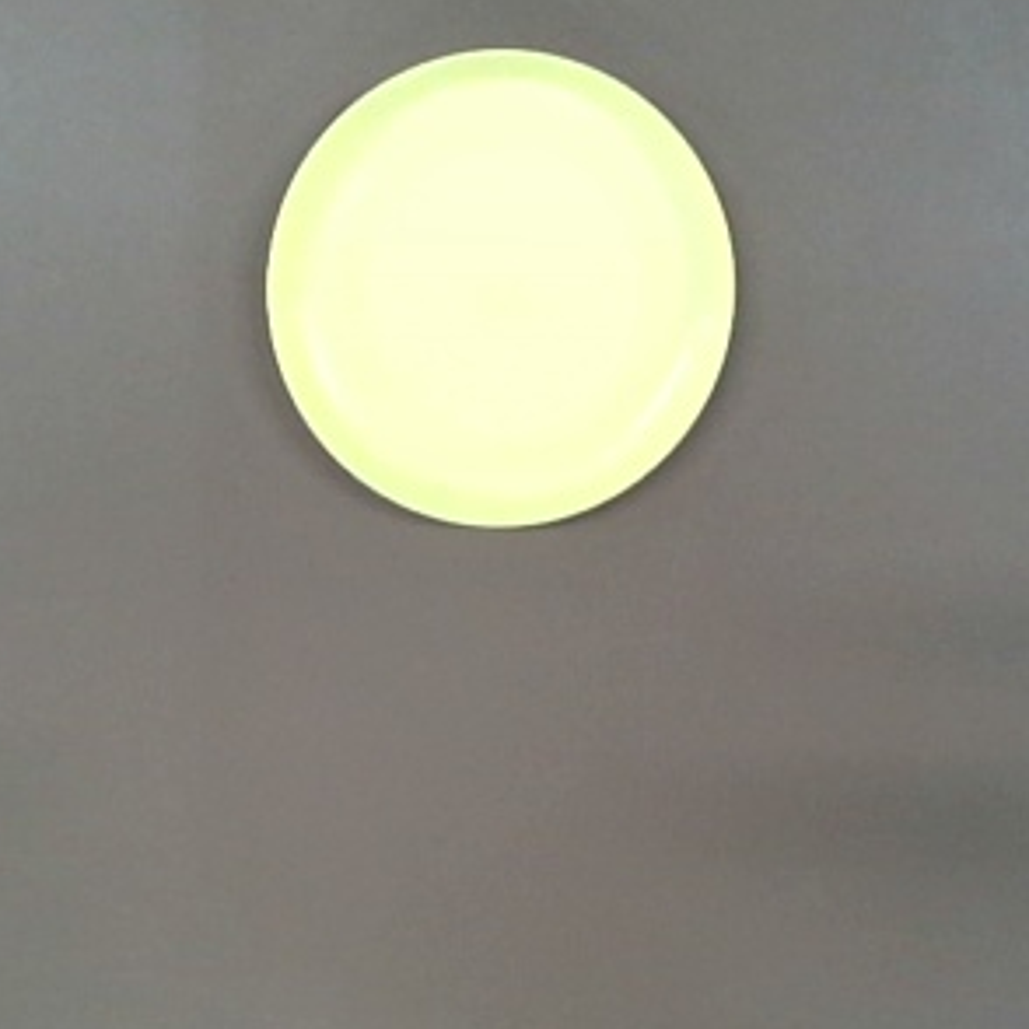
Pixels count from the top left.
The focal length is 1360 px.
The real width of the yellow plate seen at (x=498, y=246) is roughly 19 centimetres.
